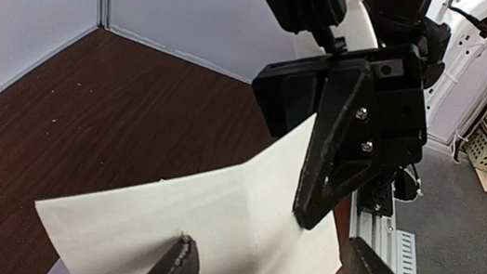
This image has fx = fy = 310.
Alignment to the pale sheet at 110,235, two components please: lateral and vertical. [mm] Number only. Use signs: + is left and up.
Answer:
46, 18
